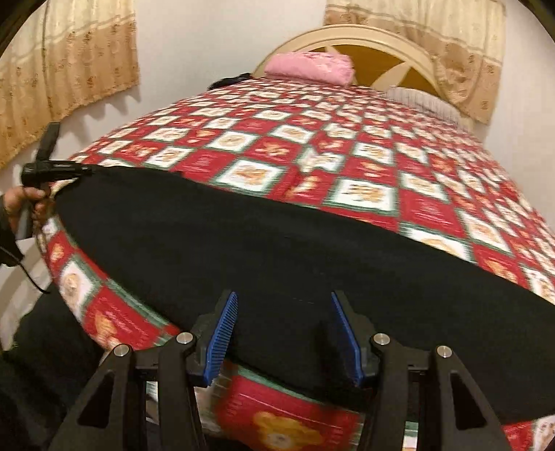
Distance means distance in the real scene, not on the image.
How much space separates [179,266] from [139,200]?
0.135 meters

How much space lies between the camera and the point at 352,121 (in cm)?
57.9

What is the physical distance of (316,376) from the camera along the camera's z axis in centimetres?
11.5

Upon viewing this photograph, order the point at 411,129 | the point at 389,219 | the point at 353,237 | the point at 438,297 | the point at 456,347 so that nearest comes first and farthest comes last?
the point at 456,347, the point at 438,297, the point at 353,237, the point at 389,219, the point at 411,129

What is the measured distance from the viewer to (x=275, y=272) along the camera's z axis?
17.1 centimetres

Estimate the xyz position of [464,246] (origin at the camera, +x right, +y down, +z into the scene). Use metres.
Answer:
(0.202, 0.020, 0.178)

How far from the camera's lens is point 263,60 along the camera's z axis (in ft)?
5.209

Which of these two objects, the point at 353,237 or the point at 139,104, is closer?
the point at 353,237

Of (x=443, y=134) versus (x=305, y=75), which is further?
(x=305, y=75)

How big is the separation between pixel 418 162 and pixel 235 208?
0.407 m

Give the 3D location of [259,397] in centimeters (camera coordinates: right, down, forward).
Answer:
(-1.3, 11.3, 11.5)

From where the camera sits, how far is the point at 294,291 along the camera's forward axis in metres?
0.158

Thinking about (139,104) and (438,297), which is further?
(139,104)

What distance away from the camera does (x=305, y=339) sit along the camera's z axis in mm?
132

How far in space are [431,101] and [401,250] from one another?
151.4cm

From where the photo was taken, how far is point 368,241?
0.182 metres

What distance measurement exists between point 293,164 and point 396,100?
1.269 metres

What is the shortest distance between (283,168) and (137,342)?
0.302m

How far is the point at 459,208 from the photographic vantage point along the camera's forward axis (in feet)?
0.834

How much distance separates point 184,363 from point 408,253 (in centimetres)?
18.3

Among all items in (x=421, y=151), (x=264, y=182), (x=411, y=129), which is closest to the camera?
(x=264, y=182)

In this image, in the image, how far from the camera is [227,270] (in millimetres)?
174

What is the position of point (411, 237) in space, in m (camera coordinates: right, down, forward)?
(0.133, 0.010, 0.193)
